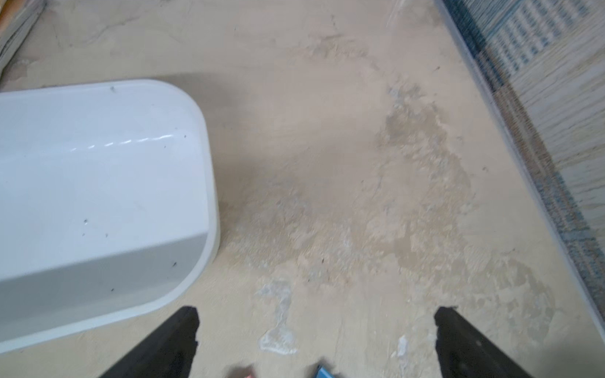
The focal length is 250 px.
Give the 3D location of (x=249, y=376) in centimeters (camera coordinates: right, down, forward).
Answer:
(-4.3, 14.2, 20.7)

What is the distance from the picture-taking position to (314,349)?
0.221m

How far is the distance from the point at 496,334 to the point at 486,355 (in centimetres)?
23.4

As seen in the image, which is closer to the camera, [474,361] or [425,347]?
[474,361]

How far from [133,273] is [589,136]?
1.645ft

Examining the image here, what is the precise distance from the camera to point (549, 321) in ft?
0.789

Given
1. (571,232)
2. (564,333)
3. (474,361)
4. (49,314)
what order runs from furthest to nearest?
(571,232), (564,333), (49,314), (474,361)

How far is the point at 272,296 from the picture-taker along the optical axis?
23.0 centimetres

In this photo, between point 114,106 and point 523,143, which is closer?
point 114,106

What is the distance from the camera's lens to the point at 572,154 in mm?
286

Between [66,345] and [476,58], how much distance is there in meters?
0.594

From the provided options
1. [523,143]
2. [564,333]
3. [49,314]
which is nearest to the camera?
[49,314]

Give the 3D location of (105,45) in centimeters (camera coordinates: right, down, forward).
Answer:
(-22.1, -15.2, 28.9)

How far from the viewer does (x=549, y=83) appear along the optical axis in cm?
29.4

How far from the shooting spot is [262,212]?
0.819ft

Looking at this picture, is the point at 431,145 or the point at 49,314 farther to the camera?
the point at 431,145

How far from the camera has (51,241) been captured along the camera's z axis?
0.751 feet

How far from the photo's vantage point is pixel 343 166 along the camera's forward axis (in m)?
0.271

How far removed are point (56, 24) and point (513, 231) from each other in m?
0.558

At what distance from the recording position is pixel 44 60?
10.93 inches

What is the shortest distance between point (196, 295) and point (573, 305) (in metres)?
0.382

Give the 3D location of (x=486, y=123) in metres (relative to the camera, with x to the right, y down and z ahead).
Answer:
(0.237, -0.078, 0.302)

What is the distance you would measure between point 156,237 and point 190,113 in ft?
0.362
